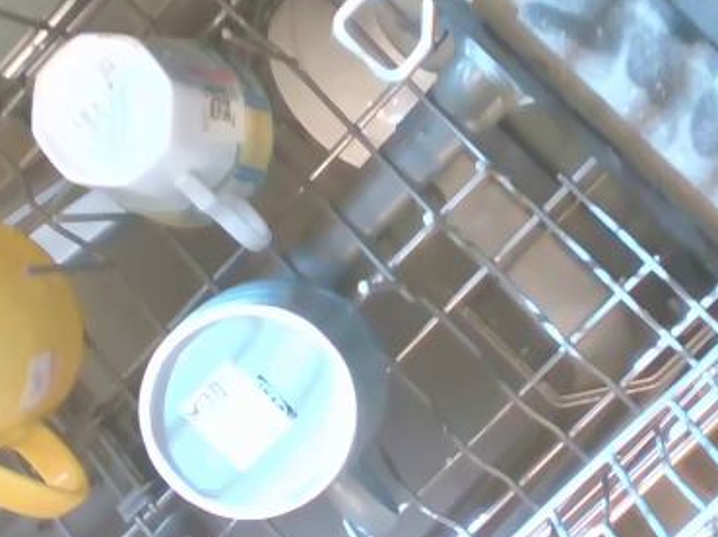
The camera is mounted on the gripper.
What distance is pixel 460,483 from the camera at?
about 52.8 centimeters
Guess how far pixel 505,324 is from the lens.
about 52.7 centimeters
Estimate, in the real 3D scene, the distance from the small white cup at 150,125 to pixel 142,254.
about 13.8 centimeters
